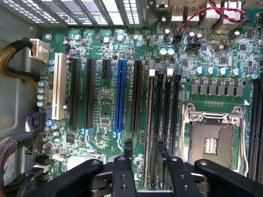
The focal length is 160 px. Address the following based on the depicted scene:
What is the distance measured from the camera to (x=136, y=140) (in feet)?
0.689

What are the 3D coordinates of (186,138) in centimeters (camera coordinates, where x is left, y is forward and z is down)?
(-6.9, 20.1, 4.8)

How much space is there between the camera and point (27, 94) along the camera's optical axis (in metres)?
0.209

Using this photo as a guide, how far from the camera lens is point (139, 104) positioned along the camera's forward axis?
205 millimetres

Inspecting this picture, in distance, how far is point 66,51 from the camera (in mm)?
217

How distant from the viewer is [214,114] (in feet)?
0.642

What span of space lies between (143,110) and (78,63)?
0.104m

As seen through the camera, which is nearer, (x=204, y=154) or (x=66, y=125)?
(x=204, y=154)

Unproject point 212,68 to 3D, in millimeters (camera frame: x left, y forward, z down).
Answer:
(-96, 189, -37)

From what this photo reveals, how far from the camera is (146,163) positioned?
206 mm

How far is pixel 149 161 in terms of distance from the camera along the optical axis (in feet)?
0.676

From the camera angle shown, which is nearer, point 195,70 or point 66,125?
point 195,70

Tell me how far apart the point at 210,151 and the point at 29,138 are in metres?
0.206

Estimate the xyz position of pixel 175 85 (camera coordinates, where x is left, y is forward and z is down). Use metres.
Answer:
(-0.054, 0.199, -0.018)

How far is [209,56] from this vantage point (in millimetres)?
198

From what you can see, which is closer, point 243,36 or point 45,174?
point 243,36

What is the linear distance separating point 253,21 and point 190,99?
118mm

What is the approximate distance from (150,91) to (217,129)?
94 mm

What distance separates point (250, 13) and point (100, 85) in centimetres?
19.7

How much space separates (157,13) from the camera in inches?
7.68

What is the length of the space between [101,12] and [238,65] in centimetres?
17.2
